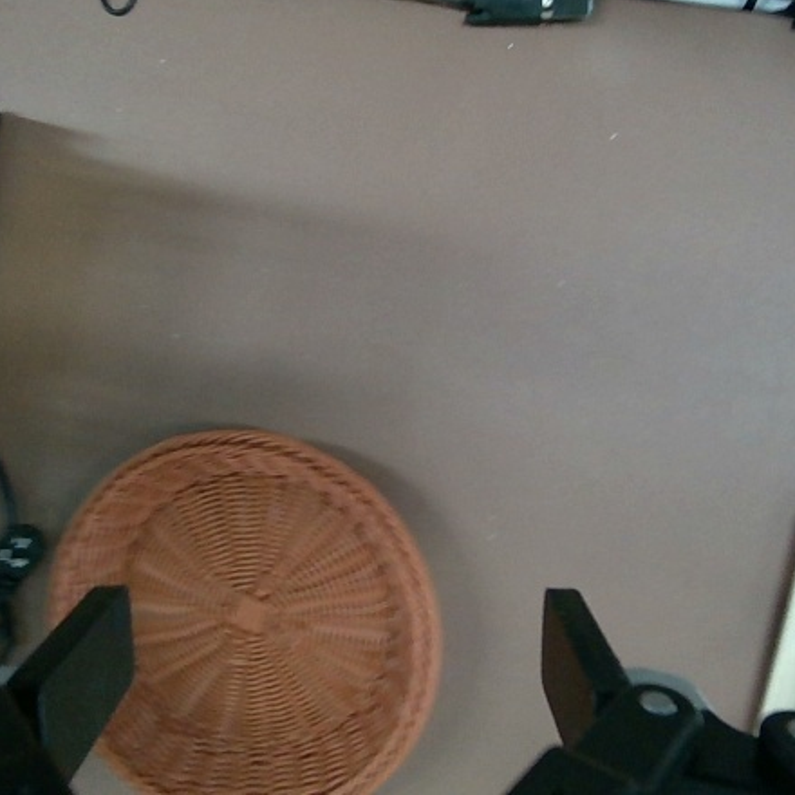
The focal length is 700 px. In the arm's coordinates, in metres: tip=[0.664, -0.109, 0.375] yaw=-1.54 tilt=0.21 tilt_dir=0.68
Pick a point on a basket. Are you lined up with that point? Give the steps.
Basket: at (288, 636)
Spot straight below the gripper: (440, 438)
Gap right in the picture ≈ -0.117 m
Gap up in the picture ≈ -0.150 m
Picture right, in the arm's axes = (cos(yaw), sin(yaw)) = (cos(-1.54), sin(-1.54)) = (0.031, -1.000)
Picture up, in the arm's axes = (-sin(yaw), cos(yaw)) = (1.000, 0.031)
Move = gap right × picture right + gap up × picture up = -0.117 × (0.031, -1.000) + (-0.150) × (1.000, 0.031) = (-0.154, 0.112) m
New position = tip + move = (0.664, -0.109) + (-0.154, 0.112) = (0.510, 0.003) m
Distance to move = √((-0.154)² + 0.112²) = 0.190 m
Lined up (within 0.02 m)? 0.190 ≥ 0.02, so no
